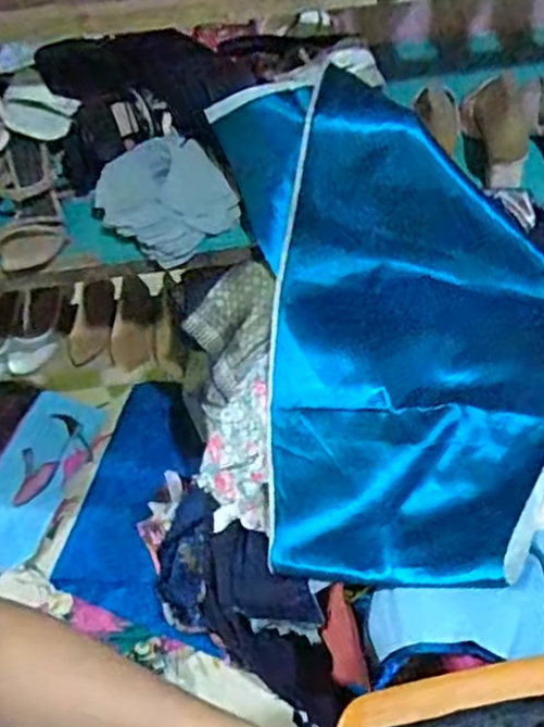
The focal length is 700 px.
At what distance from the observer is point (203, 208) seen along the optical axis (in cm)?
98.9

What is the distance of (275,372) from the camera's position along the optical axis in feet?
3.217

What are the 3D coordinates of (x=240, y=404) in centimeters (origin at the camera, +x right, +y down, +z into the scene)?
(-4.1, 6.4, 102.1)

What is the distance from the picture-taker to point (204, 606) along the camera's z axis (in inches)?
47.31

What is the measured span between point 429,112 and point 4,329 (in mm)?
907

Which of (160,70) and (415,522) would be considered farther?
(160,70)

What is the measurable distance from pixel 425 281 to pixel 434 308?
0.042m

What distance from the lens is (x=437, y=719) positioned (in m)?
0.491

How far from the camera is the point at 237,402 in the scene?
1.028 m

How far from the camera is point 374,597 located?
0.802m

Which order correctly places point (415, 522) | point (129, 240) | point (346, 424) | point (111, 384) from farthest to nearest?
point (111, 384) → point (129, 240) → point (346, 424) → point (415, 522)

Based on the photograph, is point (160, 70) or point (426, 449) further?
point (160, 70)

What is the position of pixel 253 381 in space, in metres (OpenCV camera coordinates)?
(-0.022, 0.031, 1.007)

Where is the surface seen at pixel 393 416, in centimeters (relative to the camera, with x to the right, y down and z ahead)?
(15.4, 6.9, 85.3)

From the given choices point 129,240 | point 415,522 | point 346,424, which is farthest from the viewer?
point 129,240

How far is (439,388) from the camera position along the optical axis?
33.50 inches

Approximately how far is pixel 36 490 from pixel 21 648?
1.142 m

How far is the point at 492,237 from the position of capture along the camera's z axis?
36.46 inches

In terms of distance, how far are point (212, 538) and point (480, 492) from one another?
0.549 m

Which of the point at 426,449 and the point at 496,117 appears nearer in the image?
the point at 426,449

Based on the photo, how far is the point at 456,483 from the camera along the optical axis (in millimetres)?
765

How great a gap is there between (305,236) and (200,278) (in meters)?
0.217

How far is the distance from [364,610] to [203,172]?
0.624 meters
